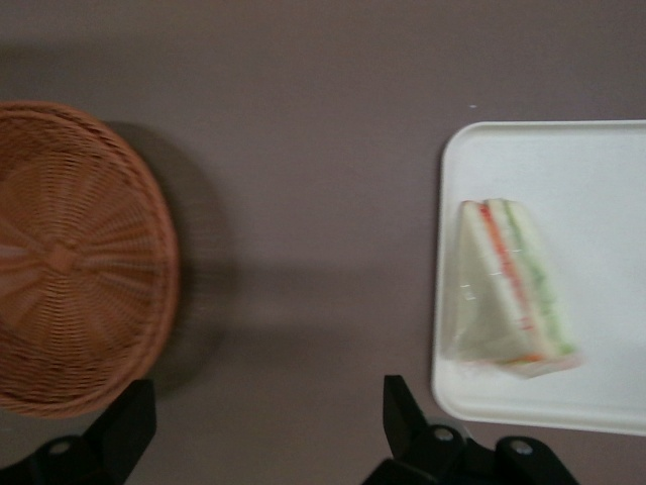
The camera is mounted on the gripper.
**Question:** For pixel (x=249, y=430) and the tray at (x=585, y=163), how much farther from the camera is the first?
**Answer:** 6.4 cm

**Question:** For the log: distance between the tray at (x=585, y=163) and pixel (x=497, y=320)?
**Answer:** 15.6 cm

**Question:** How far is pixel (x=497, y=320) from me, looking through this camera?
**Answer:** 32.6 cm

